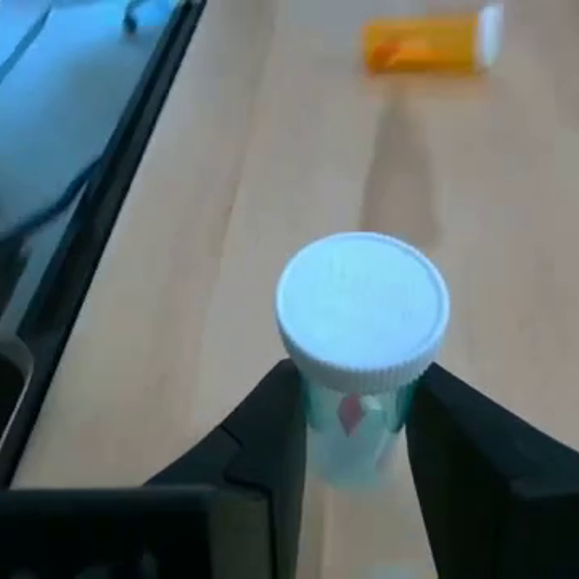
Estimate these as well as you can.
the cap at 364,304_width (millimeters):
26
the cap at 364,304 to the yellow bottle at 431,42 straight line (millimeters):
212
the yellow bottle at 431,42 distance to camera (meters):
0.246
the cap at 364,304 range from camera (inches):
3.1
